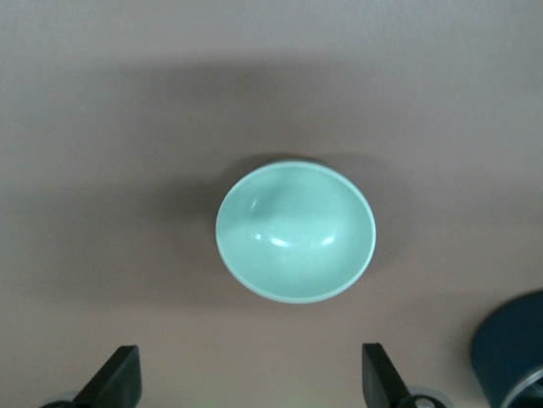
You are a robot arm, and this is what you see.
1. I'm wondering how far the green bowl at pixel (296, 231) is from the point at (83, 385). [millimetres]
388
2. whether the point at (380, 81) is farther from the viewer than the green bowl at pixel (296, 231)
Return a boolean.
False
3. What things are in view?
A mint-green bowl, two black gripper fingers and part of a dark round object with a light rim are in view on a plain surface.
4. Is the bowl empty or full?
The bowl is empty.
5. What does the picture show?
A shiny mint-green bowl sits on a plain greyish-beige surface, with two black gripper fingers at the bottom edge and a dark round object partly in view at the lower right.
6. From this vantage point, how far off is the point at (436, 309), in millimetres?
395
